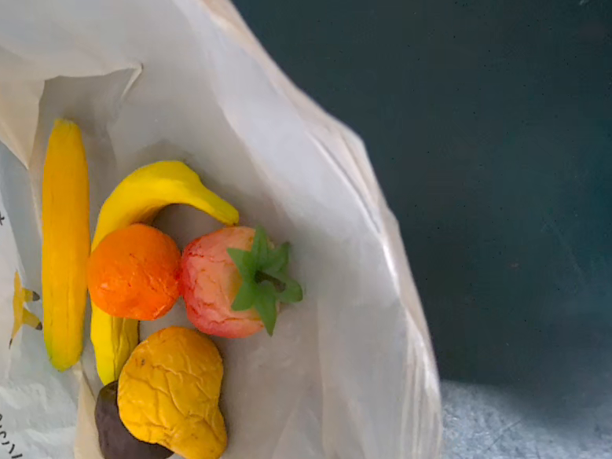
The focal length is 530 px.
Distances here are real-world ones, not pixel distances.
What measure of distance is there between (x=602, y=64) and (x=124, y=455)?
11.54 inches

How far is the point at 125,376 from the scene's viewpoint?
0.285 meters

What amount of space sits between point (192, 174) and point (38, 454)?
0.205 m

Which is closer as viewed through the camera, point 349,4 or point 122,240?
point 349,4

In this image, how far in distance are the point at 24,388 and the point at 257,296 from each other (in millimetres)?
203

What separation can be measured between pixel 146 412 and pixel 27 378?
0.131 m

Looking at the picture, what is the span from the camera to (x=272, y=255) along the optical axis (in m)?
0.259

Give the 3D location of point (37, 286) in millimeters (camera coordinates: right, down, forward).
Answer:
(-203, 39, 367)

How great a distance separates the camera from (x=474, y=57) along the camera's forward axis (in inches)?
8.79

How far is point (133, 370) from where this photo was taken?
11.14 inches

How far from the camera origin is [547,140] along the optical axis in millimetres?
213

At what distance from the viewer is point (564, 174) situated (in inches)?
8.29

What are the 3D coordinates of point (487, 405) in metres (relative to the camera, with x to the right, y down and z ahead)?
(0.072, 0.070, 0.232)

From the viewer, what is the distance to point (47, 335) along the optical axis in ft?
1.180

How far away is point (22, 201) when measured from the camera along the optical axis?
1.198 ft

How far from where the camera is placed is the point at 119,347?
339 millimetres

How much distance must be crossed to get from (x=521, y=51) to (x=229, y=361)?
0.661 ft

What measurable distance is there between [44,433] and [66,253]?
0.392 feet

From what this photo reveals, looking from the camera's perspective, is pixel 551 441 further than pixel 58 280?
No

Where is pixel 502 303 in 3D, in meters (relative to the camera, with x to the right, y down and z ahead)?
(0.073, 0.029, 0.226)
